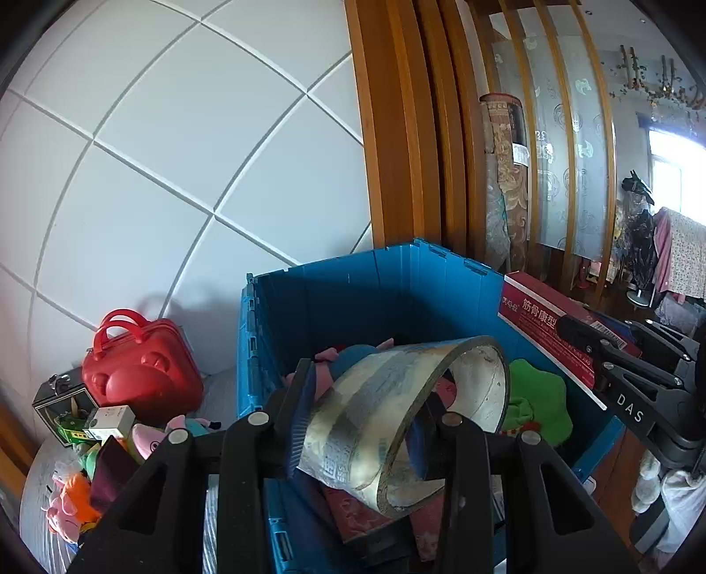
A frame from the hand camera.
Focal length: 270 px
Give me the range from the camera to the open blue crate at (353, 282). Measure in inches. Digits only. 24.0
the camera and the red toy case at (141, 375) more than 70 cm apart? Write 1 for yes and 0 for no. 0
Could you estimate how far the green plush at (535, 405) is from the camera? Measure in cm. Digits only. 29.3
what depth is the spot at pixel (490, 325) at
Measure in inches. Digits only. 16.9
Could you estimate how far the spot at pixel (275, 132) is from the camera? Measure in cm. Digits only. 59.3
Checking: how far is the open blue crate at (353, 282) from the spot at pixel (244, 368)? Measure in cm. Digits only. 38.1
